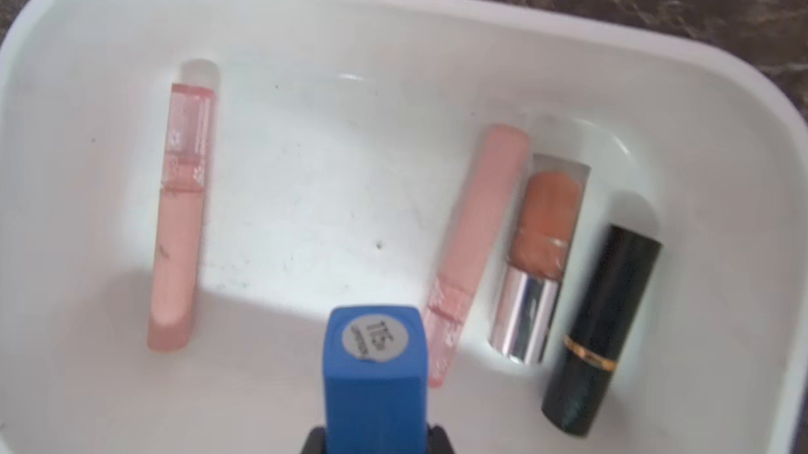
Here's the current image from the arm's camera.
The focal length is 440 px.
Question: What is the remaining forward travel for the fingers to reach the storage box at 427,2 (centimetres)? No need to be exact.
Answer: The storage box at 427,2 is 6 cm ahead.

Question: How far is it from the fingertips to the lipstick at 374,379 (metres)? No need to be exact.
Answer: 0.03 m away.

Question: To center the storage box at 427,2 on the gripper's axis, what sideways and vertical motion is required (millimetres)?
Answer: Shift 14 mm to the right and 71 mm up.

